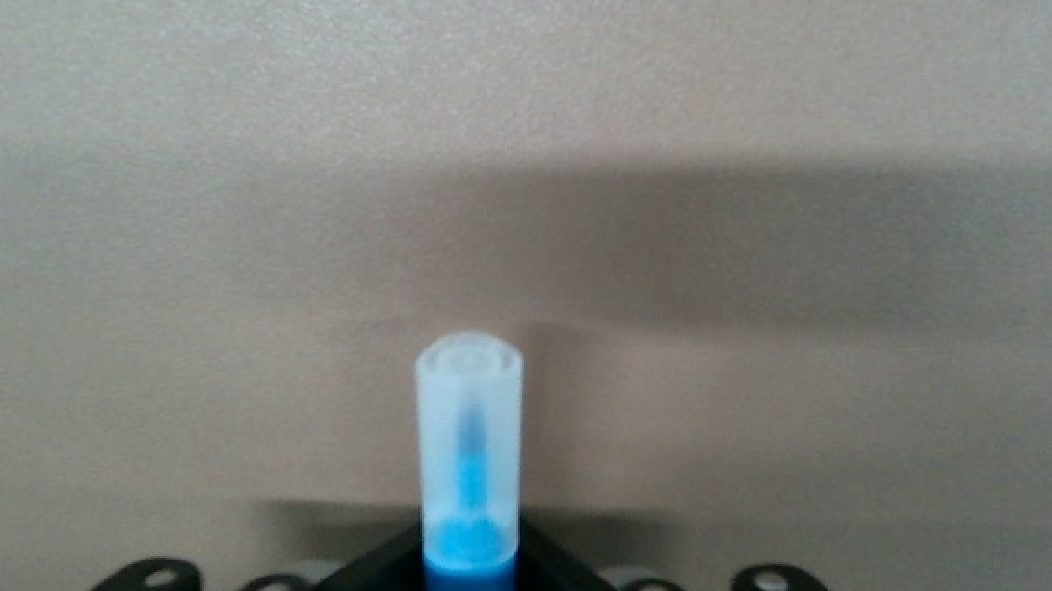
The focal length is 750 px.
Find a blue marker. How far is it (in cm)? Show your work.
Location: (467, 451)
Edges: (422, 525), (519, 525)
Size in the image = 519 - 422 = 97 px
Actual size ~ 1.6 cm
Distance from the camera = focal length * actual size / size in the image = 750 * 1.6 / 97 = 12.4 cm
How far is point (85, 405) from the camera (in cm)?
15.1
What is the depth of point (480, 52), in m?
0.132
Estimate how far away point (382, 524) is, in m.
0.151
